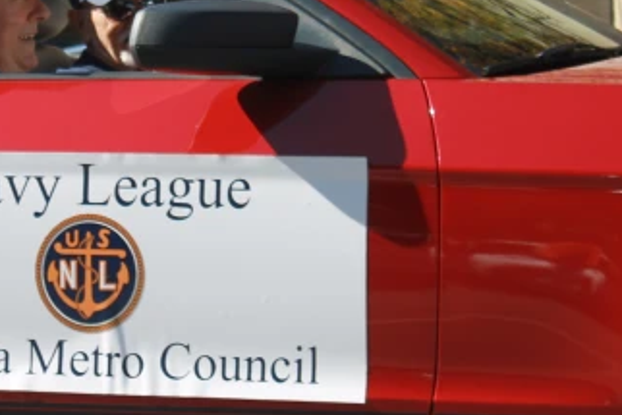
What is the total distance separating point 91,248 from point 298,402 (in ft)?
1.47

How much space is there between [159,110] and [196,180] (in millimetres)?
150

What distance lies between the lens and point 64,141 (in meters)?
3.62

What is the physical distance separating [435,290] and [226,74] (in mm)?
524

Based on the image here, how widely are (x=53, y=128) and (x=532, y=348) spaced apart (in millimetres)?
920

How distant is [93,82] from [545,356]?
94 centimetres

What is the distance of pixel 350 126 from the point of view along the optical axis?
3.56 metres

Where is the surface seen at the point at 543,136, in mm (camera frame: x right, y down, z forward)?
(394, -121, 3517)

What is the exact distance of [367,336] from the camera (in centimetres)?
353

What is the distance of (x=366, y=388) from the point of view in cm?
353

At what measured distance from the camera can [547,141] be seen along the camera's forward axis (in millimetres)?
3512

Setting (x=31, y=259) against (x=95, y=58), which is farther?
(x=95, y=58)

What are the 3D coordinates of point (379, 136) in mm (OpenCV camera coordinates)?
(118, -123, 3549)

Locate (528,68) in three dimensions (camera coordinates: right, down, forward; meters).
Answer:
(0.40, -0.25, 3.79)

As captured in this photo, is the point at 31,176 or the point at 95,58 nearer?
the point at 31,176

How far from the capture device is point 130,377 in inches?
142

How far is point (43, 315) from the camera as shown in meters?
3.62

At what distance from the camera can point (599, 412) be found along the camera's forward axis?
3494 mm

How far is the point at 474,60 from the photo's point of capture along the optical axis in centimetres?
368

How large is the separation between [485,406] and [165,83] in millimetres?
799

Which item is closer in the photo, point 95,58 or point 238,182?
point 238,182
